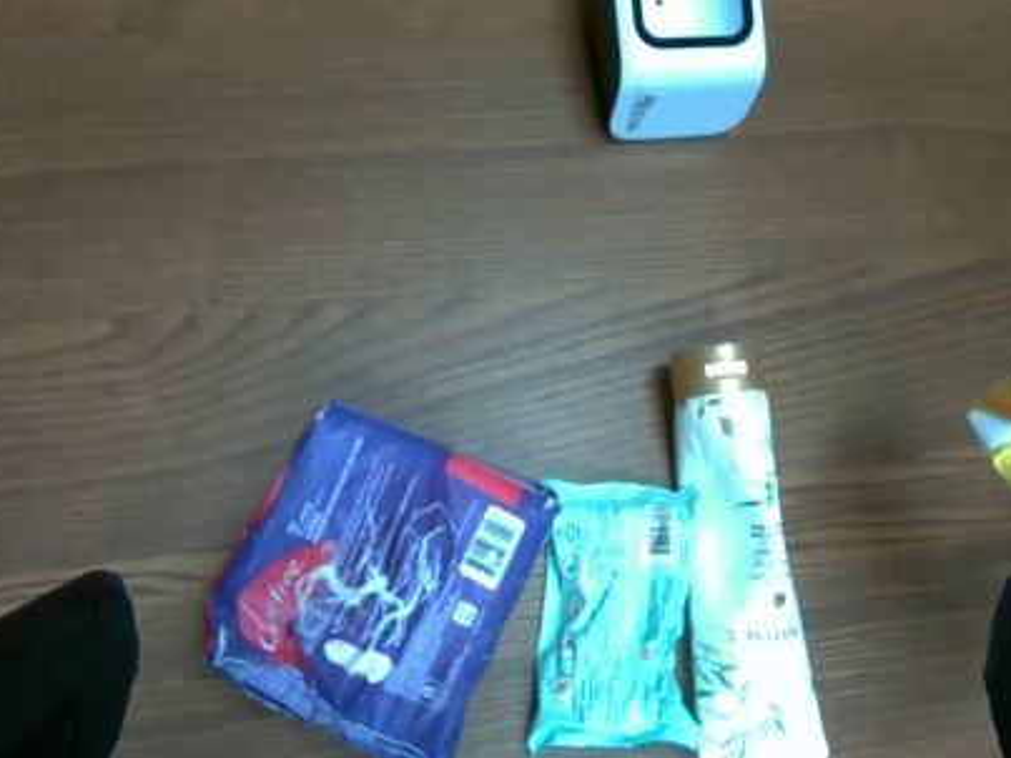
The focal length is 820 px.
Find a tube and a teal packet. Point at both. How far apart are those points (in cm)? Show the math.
Tube: pixel (748, 641), depth ~ 39.1 cm
Teal packet: pixel (625, 520), depth ~ 40.8 cm
Offset in the image plane ~ 7.9 cm
Depth offset = 40.8 - 39.1 = 1.7 cm
Straight-line distance = sqrt(offset in the image plane**2 + depth offset**2) = sqrt(7.9**2 + 1.7**2) = 8.1 cm
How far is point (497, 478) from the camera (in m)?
0.38
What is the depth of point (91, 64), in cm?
45.8
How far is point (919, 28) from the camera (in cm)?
57.7
